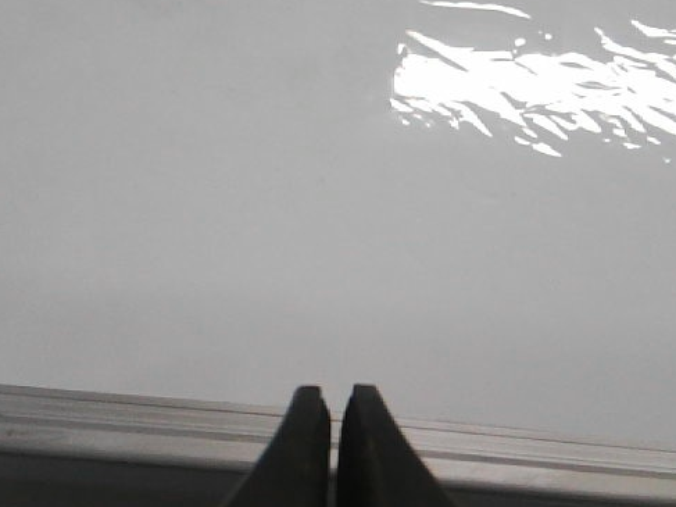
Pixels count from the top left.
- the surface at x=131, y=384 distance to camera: 22.4 cm.
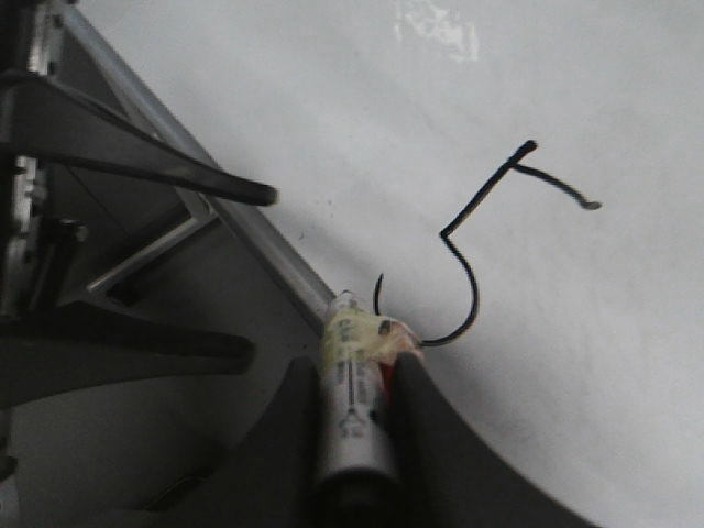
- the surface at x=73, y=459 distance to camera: 114.0 cm.
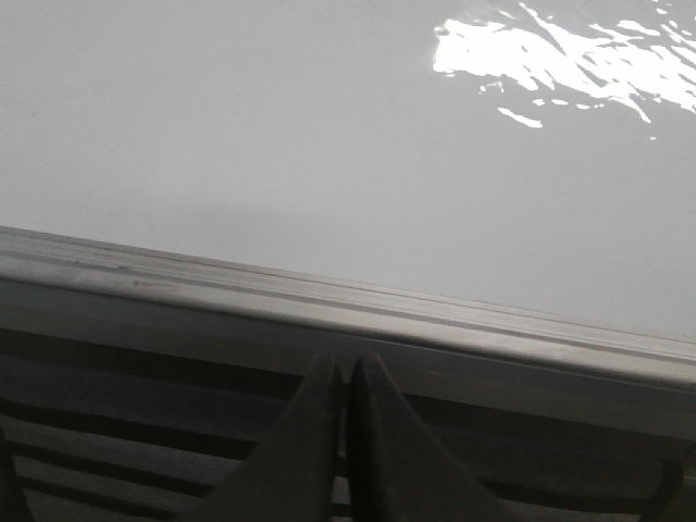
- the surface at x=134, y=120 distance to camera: 21.9 cm.
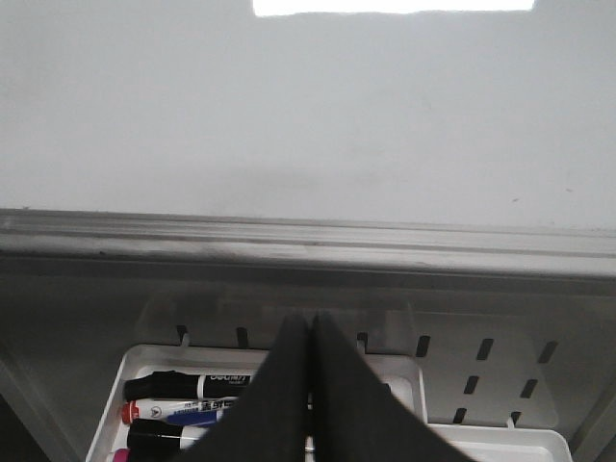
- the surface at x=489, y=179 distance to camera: 20.1 cm.
